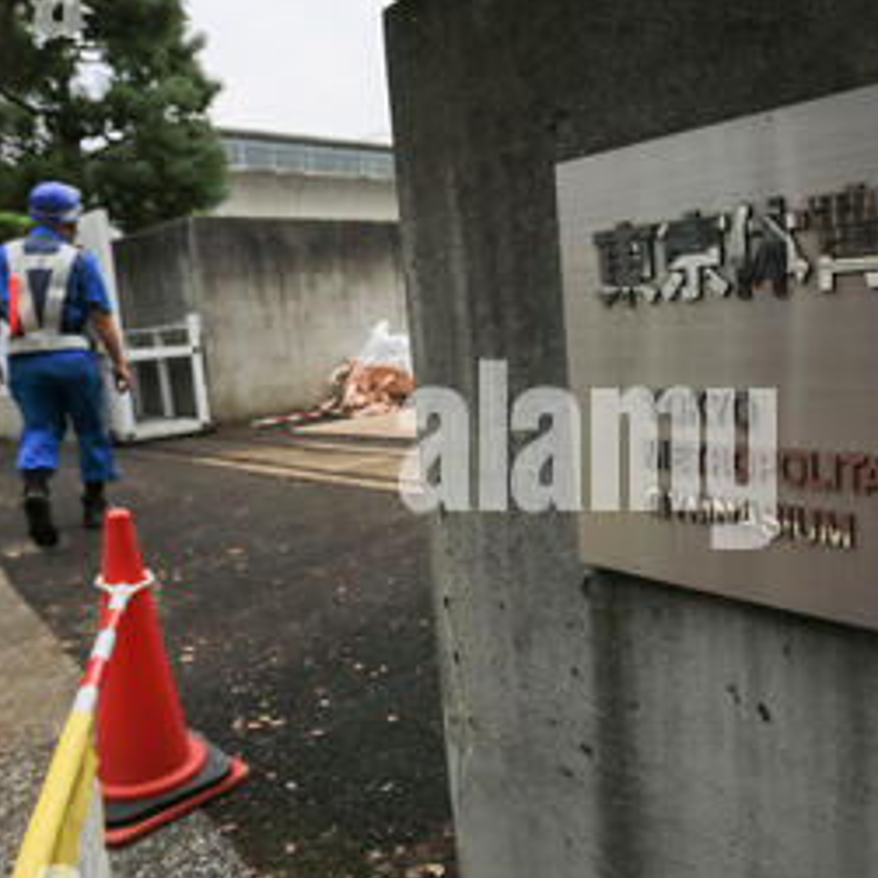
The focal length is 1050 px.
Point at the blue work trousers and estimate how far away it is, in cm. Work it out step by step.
Position in the image: (57, 407)
Endpoints: (36, 355), (92, 480)
Size in the image = √((92 - 36)² + (480 - 355)²) = 137 px
True size ≈ 62.4 cm
Distance = focal length · true size / size in the image = 1050 · 62.4 / 137 = 478.2 cm
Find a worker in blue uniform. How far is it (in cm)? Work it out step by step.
Position in the image: (54, 351)
Endpoints: (36, 187), (54, 543)
Size in the image = √((54 - 36)² + (543 - 187)²) = 356 px
True size ≈ 159.6 cm
Distance = focal length · true size / size in the image = 1050 · 159.6 / 356 = 470.7 cm
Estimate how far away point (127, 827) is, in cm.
270.4
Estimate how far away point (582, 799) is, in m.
2.066
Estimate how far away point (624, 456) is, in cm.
188.5
